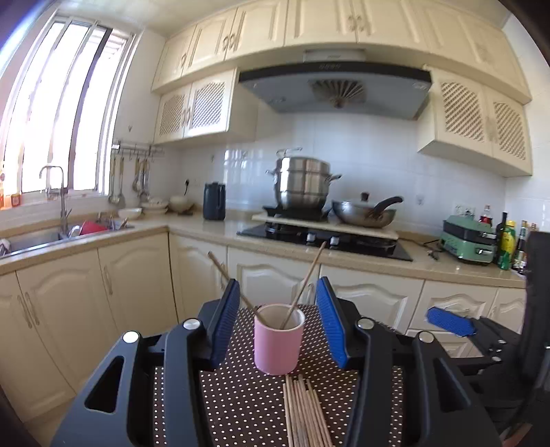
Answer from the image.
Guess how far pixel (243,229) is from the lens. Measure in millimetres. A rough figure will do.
That's 1047 mm.
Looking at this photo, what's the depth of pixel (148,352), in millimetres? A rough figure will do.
Somewhere near 63 mm.
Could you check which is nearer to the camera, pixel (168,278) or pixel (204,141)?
The closer one is pixel (168,278).
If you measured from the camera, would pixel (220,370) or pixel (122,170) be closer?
Pixel (220,370) is closer to the camera.
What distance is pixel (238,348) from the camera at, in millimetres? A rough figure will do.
Roughly 372 mm.
